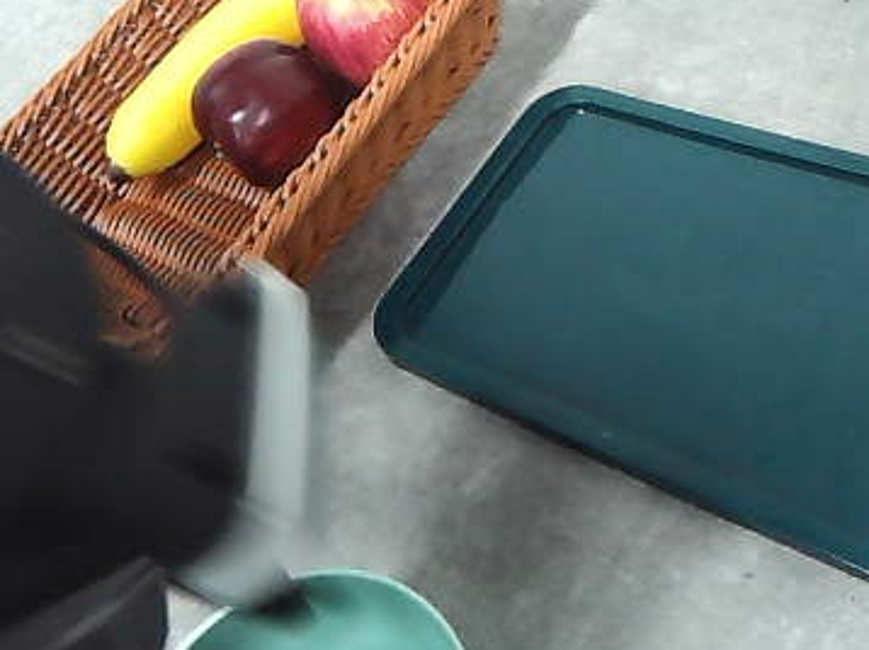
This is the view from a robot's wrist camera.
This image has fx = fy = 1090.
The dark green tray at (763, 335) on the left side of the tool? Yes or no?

No

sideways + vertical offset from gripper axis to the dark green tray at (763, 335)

8 centimeters to the right, 8 centimeters down

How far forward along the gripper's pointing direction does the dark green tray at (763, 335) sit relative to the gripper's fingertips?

28 centimeters

